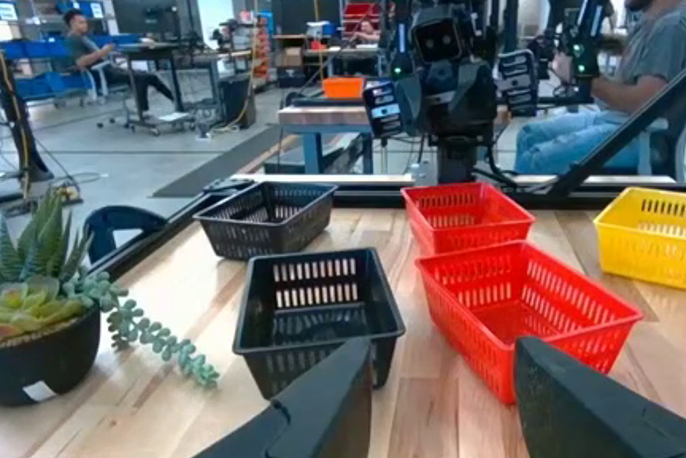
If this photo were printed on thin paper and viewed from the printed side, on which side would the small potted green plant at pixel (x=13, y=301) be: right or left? Left
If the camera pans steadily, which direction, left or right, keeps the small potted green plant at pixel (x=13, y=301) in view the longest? Left
